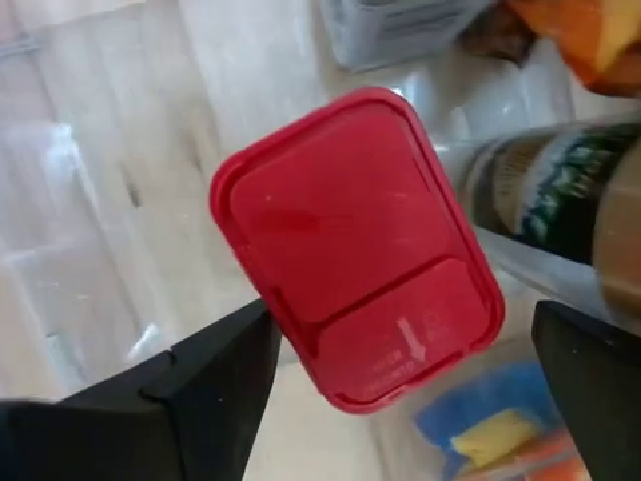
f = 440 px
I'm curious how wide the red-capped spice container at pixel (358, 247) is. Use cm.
About 4.5 cm.

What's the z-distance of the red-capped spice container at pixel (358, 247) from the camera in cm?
About 9.1 cm.

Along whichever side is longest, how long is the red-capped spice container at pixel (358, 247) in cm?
About 6.3 cm.

